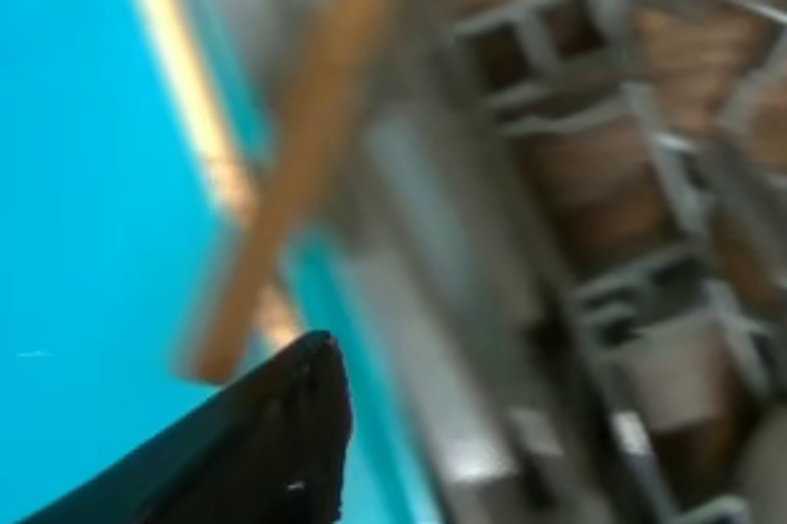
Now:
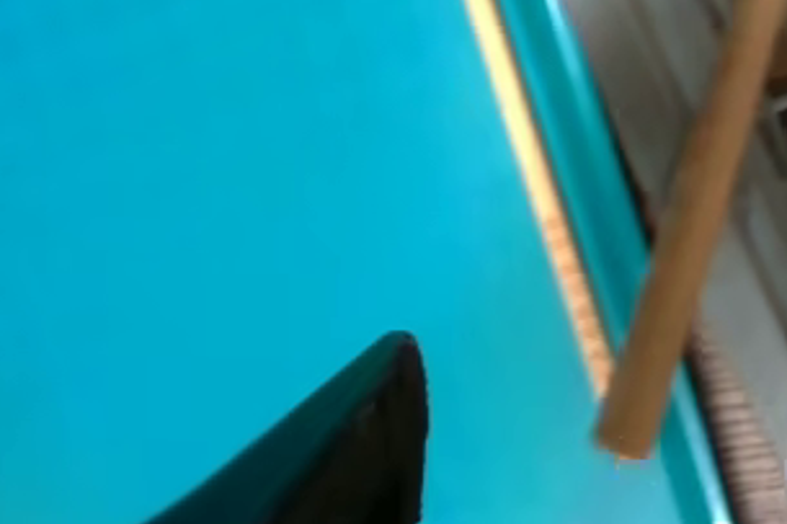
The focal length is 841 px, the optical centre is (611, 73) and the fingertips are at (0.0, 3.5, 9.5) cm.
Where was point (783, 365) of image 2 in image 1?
[406, 298]
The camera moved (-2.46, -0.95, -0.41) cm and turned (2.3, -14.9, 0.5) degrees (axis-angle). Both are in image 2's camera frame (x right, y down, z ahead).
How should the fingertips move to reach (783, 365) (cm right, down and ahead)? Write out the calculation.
Match in image 1: (406, 298)
Lens distortion: small
With the camera's turn undone = (406, 298) rotated by (-2.3, 14.9, -0.5) degrees = (630, 329)
Parallax in x = 630 - 783 = -153 px
Pixels from centre = 630 - 611 = 19 px
Depth = (focal length · move right - pixels from centre · move ahead) / parallax = (841 · (-2.46) - 19 · (-0.41)) / (-153) = (-2068.86 - (-7.79)) / (-153) = -2061.07 / (-153) = 13.5 cm
Right of the camera = (x - centre x) · depth / focal length = (783 - 611) · 13.5 / 841 = 2.8 cm
Down from the camera = (y - centre y) · depth / focal length = (365 - 73) · 13.5 / 841 = 4.7 cm
From the fingertips = (right, down, depth) - fingertips = (2.8, 4.7, 13.5) - (0.0, 3.5, 9.5) = (2.8, 1.2, 4.0) cm
Between the fingers? no
